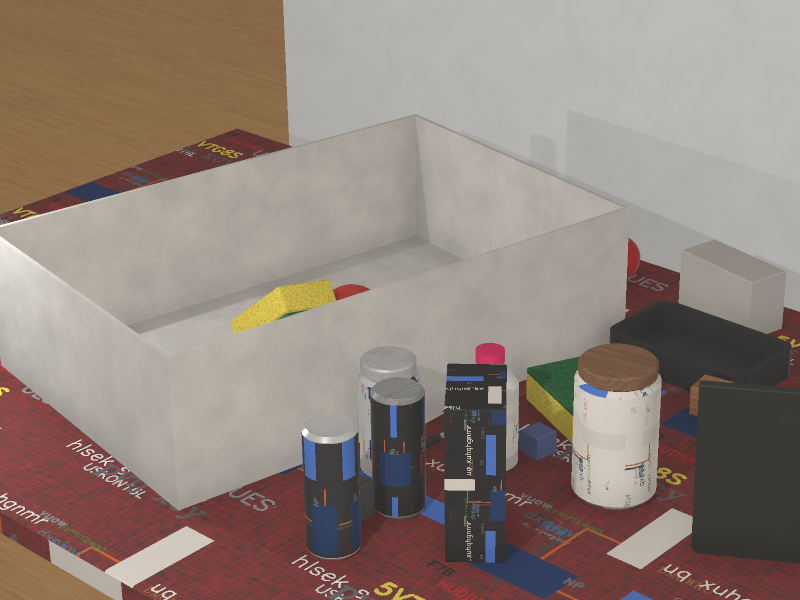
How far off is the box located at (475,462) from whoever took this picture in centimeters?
173

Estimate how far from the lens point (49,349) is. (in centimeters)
203

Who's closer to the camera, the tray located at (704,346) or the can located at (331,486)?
can

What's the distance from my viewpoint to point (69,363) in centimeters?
199

